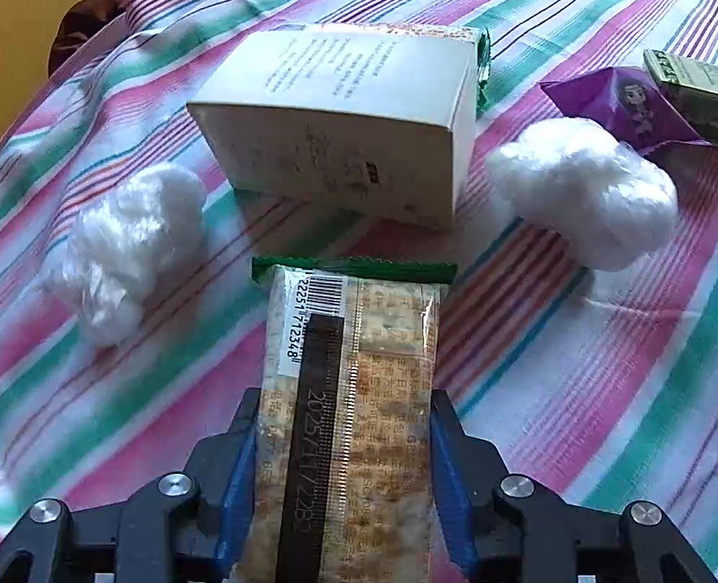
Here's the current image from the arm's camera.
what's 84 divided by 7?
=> it's 12
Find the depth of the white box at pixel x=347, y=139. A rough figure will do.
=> 13 centimetres
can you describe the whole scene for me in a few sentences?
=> a dark gripper is holding a clear-fronted packet of what looks like crackers or biscuits over a colorful striped cloth. behind it there's a white box with a crumpled bundle of white plastic on each side. a purple wrapper and part of another package sit near the top right.
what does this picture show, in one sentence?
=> a gripper holding a snack packet above a striped cloth, with a white box, two crumpled white plastic bundles and a few other packages around.
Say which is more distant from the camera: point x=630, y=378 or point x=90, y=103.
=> point x=90, y=103
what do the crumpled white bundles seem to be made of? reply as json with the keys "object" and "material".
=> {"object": "crumpled white bundles", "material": "thin plastic"}
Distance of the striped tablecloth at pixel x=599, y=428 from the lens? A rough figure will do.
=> 12 centimetres
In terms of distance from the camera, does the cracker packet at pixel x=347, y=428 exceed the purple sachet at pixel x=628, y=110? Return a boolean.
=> false
